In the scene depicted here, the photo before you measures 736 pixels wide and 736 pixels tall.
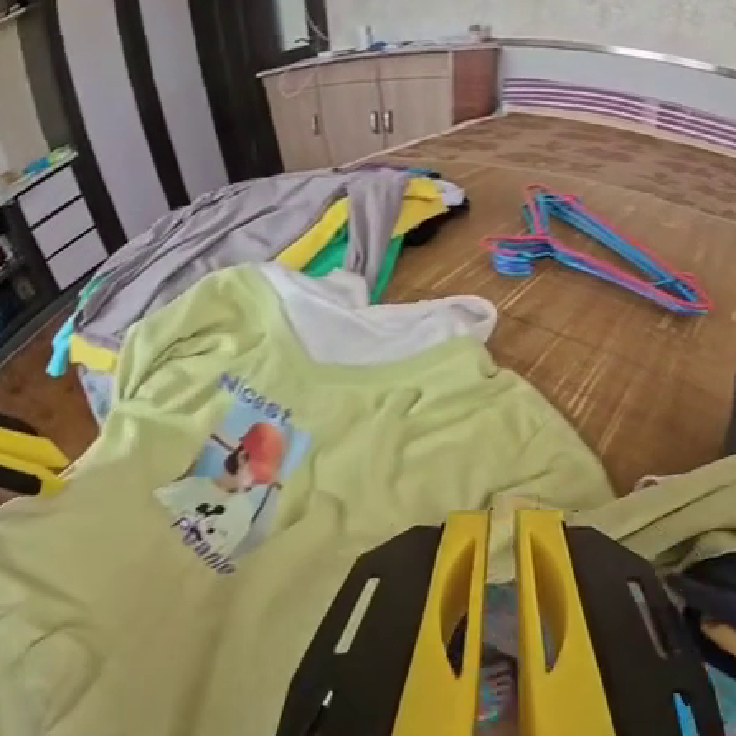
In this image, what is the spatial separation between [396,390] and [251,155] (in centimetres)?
367.5

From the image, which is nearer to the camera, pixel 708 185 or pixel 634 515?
pixel 634 515

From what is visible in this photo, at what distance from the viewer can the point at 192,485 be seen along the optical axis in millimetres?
522

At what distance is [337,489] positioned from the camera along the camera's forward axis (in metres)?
0.449

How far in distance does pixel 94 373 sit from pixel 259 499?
65.9 centimetres

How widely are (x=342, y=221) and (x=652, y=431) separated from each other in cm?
62.7

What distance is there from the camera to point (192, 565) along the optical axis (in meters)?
0.433

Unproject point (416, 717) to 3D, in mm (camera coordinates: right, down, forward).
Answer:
(5, 51, 56)

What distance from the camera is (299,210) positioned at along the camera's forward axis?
100.6 cm

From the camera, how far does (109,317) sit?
885mm

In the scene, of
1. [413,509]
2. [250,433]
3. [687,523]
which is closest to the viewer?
[687,523]

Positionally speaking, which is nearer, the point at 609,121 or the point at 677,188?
the point at 677,188

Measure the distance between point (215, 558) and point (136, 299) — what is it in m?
0.616

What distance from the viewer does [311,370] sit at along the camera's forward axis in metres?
0.563

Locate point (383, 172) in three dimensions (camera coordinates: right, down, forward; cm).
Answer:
(1.4, -39.6, 93.3)

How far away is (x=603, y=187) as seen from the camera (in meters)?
1.145

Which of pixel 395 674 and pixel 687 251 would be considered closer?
pixel 395 674

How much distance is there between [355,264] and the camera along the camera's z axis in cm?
77.9

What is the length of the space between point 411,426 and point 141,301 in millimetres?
628

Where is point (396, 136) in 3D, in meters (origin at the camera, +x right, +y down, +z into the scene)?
(0.083, -1.164, 2.265)

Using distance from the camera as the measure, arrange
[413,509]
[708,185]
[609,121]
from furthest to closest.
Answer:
[609,121] > [708,185] > [413,509]

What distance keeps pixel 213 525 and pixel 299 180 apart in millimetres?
945

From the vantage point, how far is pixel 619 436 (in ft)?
1.473
